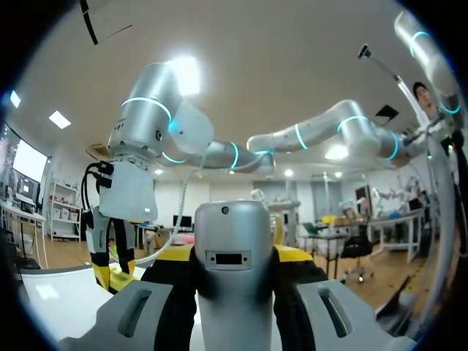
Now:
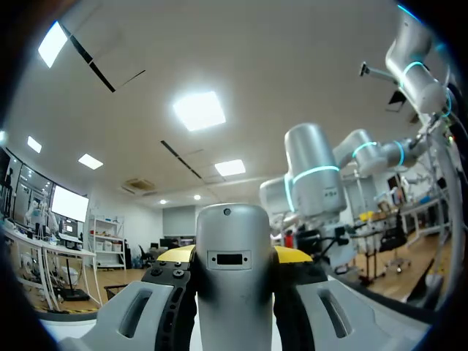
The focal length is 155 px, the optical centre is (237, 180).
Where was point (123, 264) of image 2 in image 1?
[78, 235]
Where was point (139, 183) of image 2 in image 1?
[103, 149]
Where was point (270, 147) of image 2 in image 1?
[242, 130]
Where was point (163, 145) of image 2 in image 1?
hidden
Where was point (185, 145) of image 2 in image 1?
hidden
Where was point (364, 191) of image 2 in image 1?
[330, 194]
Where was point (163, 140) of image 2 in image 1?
hidden
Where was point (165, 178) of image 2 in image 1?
hidden
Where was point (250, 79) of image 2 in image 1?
[236, 53]
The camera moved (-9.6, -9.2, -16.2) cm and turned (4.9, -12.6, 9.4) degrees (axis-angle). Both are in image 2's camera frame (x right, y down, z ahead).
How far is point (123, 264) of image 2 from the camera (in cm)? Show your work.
Match in image 1: (78, 235)
Lens distortion: too large to triangulate
Depth by eye ≈ 320.7 cm
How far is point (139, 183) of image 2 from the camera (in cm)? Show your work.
Match in image 1: (103, 149)
Lens distortion: too large to triangulate
Depth by eye ≈ 376.7 cm
